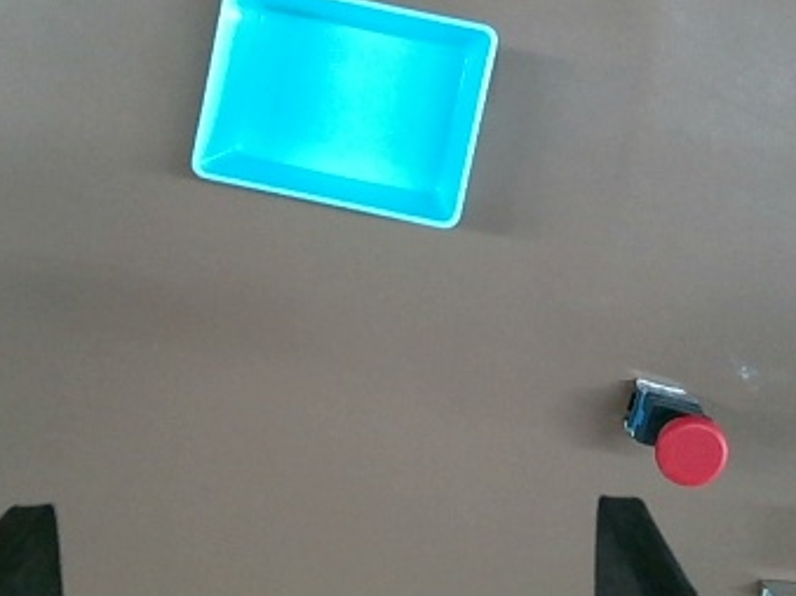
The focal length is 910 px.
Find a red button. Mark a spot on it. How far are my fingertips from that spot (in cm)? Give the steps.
Where the fingertips would meet: pixel (332, 522), depth ≈ 16.4 cm
Red button: pixel (693, 444), depth ≈ 48.6 cm
Ahead = object depth − fingertip depth = 48.6 − 16.4 = 32.2 cm
Right of the fingertips ≈ 17.3 cm
Down from the fingertips ≈ 8.0 cm
Straight-line distance = √(ahead² + right² + down²) = √(32.2² + 17.3² + 8.0²) = 37.4 cm
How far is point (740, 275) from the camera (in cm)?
55.1
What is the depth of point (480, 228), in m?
0.550
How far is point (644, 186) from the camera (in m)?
0.547
